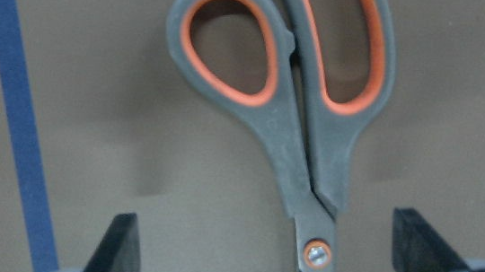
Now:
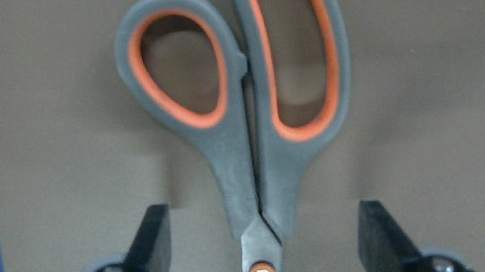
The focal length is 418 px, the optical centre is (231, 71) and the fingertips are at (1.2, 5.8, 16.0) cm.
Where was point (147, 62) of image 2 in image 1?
[196, 45]
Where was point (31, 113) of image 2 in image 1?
[85, 102]
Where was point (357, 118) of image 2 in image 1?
[401, 90]
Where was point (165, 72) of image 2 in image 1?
[214, 54]
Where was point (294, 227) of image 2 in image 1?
[346, 202]
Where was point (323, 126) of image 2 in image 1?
[371, 98]
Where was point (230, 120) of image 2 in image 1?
[281, 97]
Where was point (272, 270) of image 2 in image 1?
[326, 247]
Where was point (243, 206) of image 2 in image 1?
[296, 182]
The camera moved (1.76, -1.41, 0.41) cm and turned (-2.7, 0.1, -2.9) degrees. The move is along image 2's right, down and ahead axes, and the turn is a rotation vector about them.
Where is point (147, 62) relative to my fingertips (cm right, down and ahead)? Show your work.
Same point in image 1: (196, 45)
Lens distortion: small
Without the rotation = (196, 45) rotated by (2.7, -0.1, 2.9) degrees = (197, 23)
Shift in x = 197 - 147 = 50 px
Pixels from centre = 197 - 231 = -34 px
Depth = (focal length × move right - pixels from centre × move ahead) / shift = (418 × 1.76 - (-34) × 0.41) / 50 = (735.68 - (-13.94)) / 50 = 749.62 / 50 = 15.0 cm
Right of the camera = (x - centre x) × depth / focal length = (147 - 231) × 15.0 / 418 = -3.0 cm
Down from the camera = (y - centre y) × depth / focal length = (62 - 71) × 15.0 / 418 = -0.3 cm
From the fingertips = (right, down, depth) - fingertips = (-3.0, -0.3, 15.0) - (1.2, 5.8, 16.0) = (-4.2, -6.1, -1.0) cm
Between the fingers? no
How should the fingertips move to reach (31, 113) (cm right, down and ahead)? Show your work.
Same point in image 1: (85, 102)
Lens distortion: small
Without the rotation = (85, 102) rotated by (2.7, -0.1, 2.9) degrees = (84, 75)
Shift in x = 84 - 31 = 53 px
Pixels from centre = 84 - 231 = -147 px
Depth = (focal length × move right - pixels from centre × move ahead) / shift = (418 × 1.76 - (-147) × 0.41) / 53 = (735.68 - (-60.27)) / 53 = 795.95 / 53 = 15.0 cm
Right of the camera = (x - centre x) × depth / focal length = (31 - 231) × 15.0 / 418 = -7.2 cm
Down from the camera = (y - centre y) × depth / focal length = (113 - 71) × 15.0 / 418 = 1.5 cm
From the fingertips = (right, down, depth) - fingertips = (-7.2, 1.5, 15.0) - (1.2, 5.8, 16.0) = (-8.4, -4.3, -1.0) cm
Between the fingers? no
